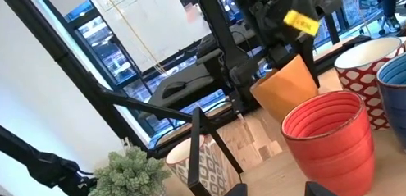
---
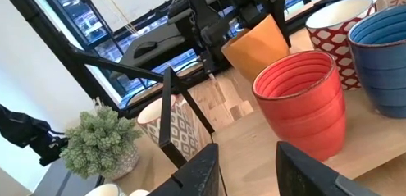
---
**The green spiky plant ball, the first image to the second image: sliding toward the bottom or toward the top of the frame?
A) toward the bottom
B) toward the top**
B

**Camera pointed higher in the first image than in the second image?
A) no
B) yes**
B

